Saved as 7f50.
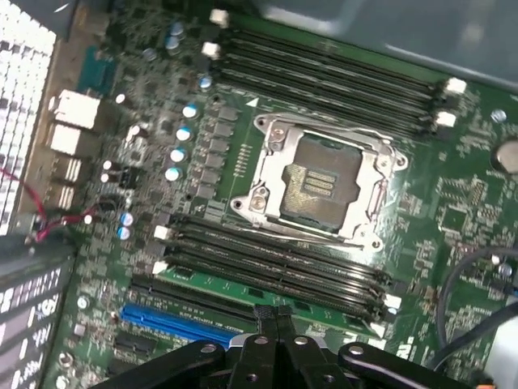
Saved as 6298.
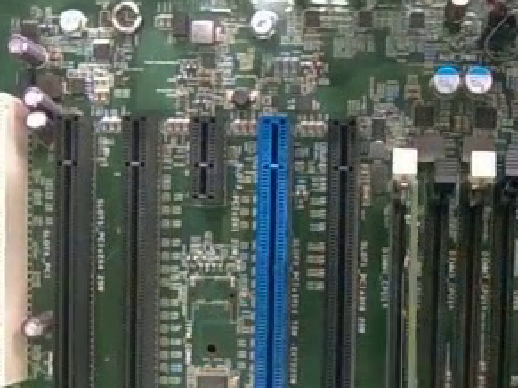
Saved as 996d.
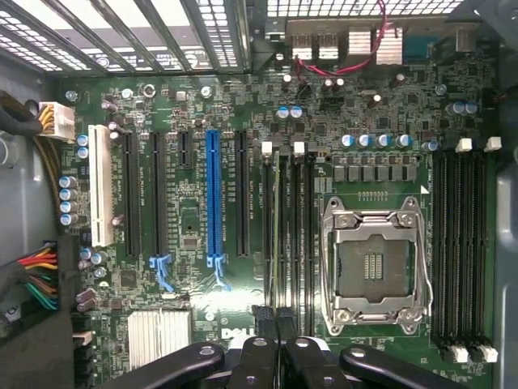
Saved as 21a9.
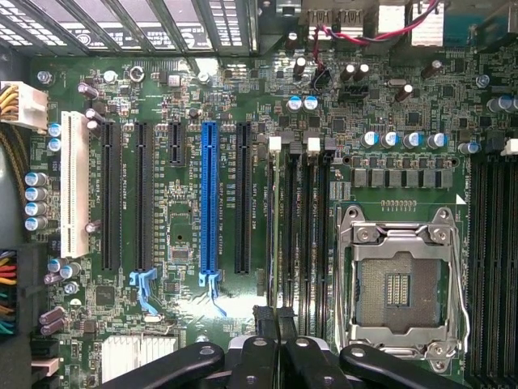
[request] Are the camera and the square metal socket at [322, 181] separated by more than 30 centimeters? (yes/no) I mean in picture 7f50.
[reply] No.
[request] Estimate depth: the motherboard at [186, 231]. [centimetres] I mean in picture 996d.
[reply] 23.8
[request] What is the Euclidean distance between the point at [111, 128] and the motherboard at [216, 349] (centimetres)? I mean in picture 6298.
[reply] 7.5
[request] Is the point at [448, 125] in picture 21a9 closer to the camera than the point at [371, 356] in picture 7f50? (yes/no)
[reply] No.
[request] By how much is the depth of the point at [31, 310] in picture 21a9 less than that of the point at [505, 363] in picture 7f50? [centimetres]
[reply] 2.9
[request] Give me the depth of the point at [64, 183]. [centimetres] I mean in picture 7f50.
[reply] 19.7
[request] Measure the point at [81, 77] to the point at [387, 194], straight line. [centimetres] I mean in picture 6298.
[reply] 10.1
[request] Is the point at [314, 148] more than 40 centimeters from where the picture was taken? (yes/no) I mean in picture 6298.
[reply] No.
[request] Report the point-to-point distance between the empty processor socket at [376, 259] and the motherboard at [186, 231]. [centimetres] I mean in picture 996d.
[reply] 14.2
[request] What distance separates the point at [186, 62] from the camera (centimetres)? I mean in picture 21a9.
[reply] 19.7
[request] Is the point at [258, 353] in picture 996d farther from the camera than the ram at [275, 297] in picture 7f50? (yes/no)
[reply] No.
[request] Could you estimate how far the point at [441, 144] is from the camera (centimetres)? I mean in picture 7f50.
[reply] 20.7
